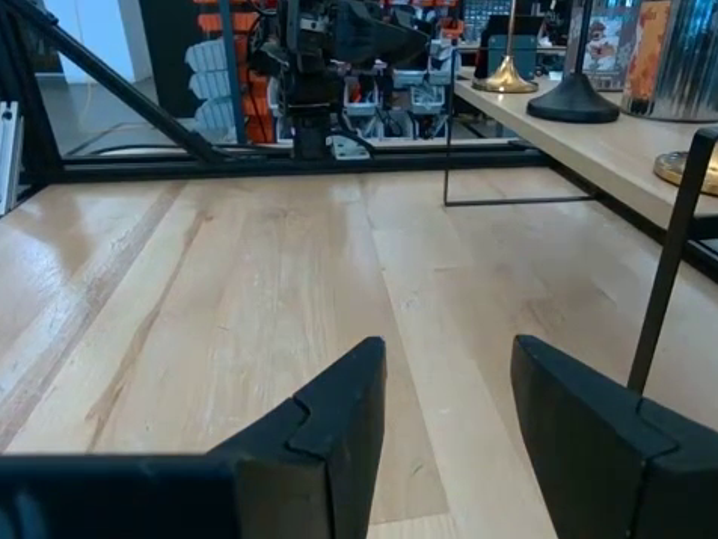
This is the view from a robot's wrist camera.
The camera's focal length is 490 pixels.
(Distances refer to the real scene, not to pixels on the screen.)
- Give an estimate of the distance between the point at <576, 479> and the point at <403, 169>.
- My estimate is 684 mm.
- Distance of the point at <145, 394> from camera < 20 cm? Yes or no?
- no
